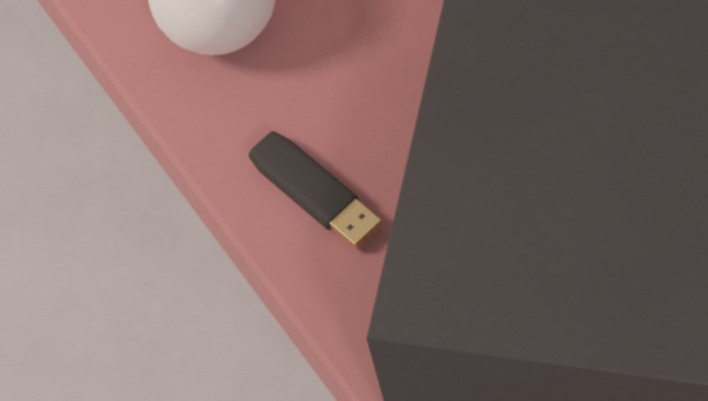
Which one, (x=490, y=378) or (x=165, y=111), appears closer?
(x=490, y=378)

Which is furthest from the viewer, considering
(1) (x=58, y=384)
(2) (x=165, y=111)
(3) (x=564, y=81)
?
(1) (x=58, y=384)

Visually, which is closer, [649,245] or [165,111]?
[649,245]

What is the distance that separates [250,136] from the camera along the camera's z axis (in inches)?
32.90

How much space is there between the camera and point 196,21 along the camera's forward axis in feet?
2.698

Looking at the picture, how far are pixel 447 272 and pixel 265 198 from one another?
0.108 metres

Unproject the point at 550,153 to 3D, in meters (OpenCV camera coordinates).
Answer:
(0.059, -0.014, 0.750)

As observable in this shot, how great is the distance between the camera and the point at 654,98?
0.754m

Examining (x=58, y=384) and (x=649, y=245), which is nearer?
(x=649, y=245)

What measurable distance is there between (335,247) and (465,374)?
0.092 m

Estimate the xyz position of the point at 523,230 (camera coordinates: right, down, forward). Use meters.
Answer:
(0.050, 0.009, 0.738)

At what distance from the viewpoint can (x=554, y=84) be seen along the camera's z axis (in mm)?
761

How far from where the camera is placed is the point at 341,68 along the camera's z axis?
0.844m

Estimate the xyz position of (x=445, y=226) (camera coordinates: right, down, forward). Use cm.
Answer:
(2.7, 0.8, 74.2)

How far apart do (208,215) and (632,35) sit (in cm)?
15.9

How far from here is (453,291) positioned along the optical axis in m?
0.731

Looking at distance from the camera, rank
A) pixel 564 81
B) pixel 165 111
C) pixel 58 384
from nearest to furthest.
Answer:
pixel 564 81 → pixel 165 111 → pixel 58 384

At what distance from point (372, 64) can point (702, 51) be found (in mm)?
129

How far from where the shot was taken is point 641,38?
0.765 m

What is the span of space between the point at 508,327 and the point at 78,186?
89.0cm

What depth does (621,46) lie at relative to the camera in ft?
2.508

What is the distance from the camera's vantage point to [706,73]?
75.6cm

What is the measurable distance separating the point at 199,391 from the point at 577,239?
794mm
